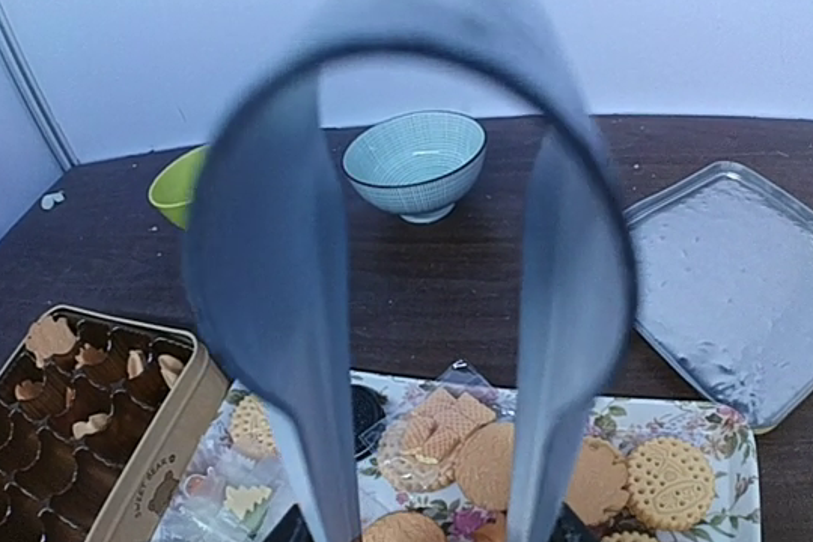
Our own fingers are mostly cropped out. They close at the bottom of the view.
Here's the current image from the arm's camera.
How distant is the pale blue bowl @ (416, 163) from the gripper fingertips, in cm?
36.1
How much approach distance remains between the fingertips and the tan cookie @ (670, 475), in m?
0.082
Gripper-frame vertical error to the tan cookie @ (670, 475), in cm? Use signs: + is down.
8.7
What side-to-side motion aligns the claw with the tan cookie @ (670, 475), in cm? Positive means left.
-11.3
